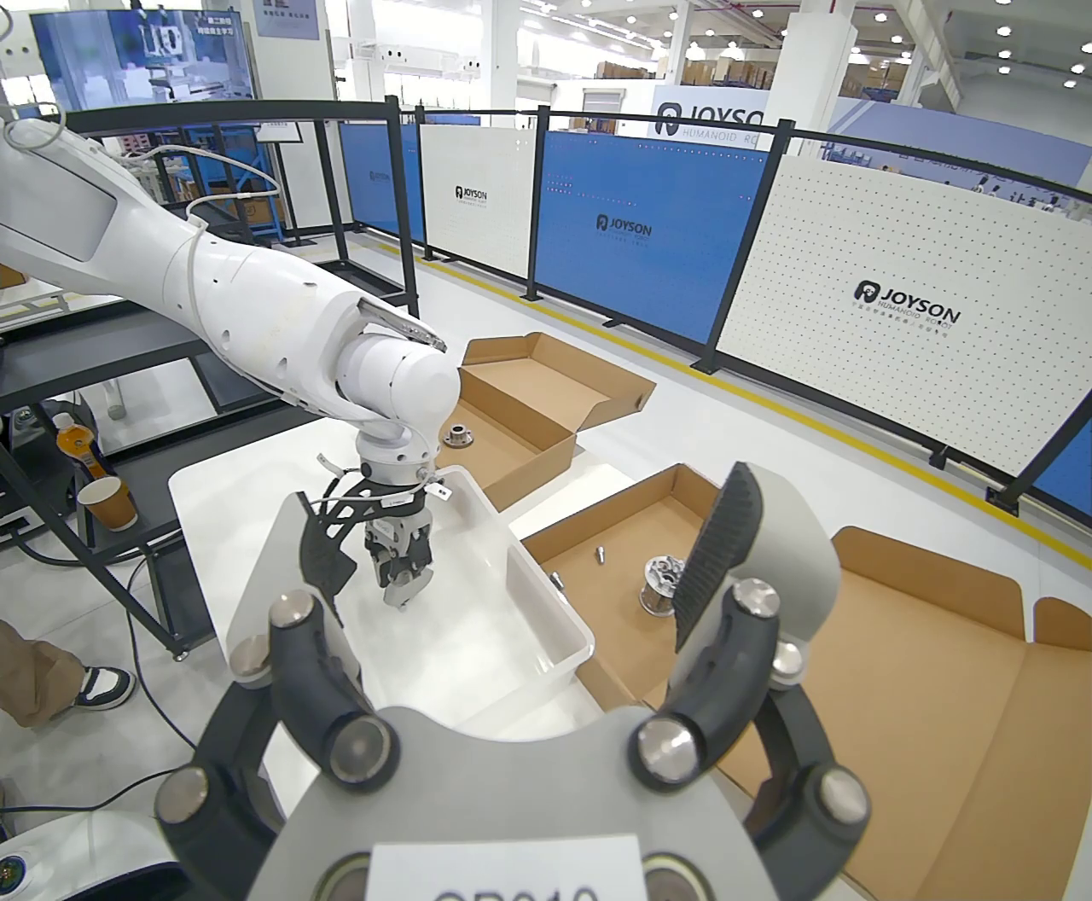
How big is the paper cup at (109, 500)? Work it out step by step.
Physical span ≈ 10.7 cm
Edge pixels: (91, 483), (134, 524)
Span in pixels = √((134 − 91)² + (524 − 483)²) = 59 px
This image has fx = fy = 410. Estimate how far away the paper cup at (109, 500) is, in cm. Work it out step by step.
Depth = focal length × physical span ÷ span in pixels = 410 × 10.7 ÷ 59 = 74.4 cm
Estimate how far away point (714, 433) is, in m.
1.68
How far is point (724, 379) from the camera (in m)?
2.09
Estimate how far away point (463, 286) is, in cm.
288.3
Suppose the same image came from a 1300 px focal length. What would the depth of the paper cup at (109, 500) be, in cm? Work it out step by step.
Depth = focal length × physical span ÷ span in pixels = 1300 × 10.7 ÷ 59 = 235.8 cm
